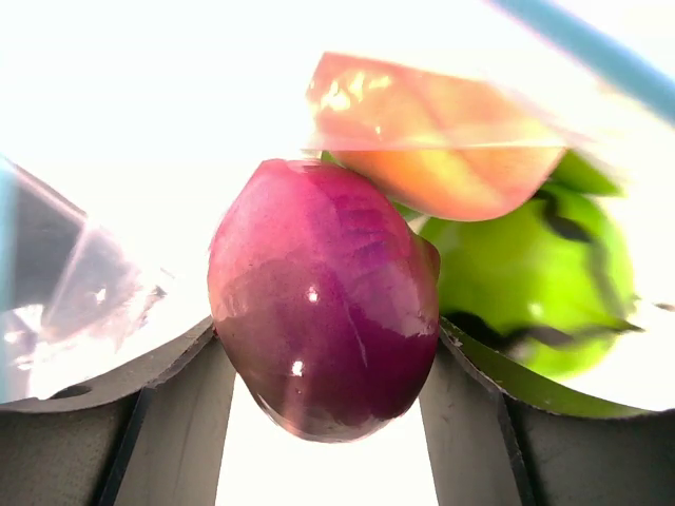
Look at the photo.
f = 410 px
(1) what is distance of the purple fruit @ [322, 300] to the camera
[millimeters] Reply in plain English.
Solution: The depth of the purple fruit @ [322, 300] is 89 millimeters.
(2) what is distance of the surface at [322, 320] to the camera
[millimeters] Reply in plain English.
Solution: The depth of the surface at [322, 320] is 89 millimeters.
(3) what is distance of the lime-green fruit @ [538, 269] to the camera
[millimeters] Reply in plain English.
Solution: The depth of the lime-green fruit @ [538, 269] is 131 millimeters.
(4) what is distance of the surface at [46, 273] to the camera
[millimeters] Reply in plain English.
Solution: The depth of the surface at [46, 273] is 315 millimeters.
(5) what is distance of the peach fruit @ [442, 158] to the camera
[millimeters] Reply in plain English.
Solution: The depth of the peach fruit @ [442, 158] is 118 millimeters.
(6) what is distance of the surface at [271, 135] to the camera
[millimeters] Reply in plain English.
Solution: The depth of the surface at [271, 135] is 241 millimeters.
